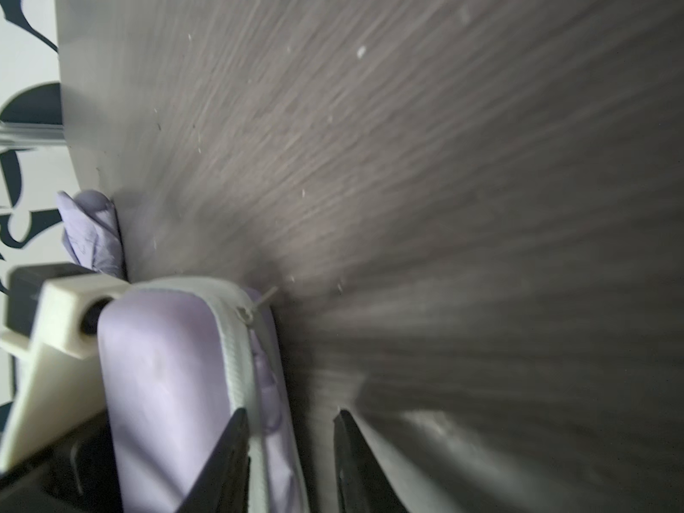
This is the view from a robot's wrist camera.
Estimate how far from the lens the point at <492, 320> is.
6.7 centimeters from the camera.
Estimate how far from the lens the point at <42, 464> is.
11.2 centimeters from the camera.
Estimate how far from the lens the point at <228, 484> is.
6.7 centimeters from the camera.
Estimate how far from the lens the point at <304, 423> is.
12.8 centimeters from the camera.
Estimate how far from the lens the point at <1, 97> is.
42.4 centimeters from the camera.
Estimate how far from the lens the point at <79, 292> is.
11.2 centimeters from the camera.
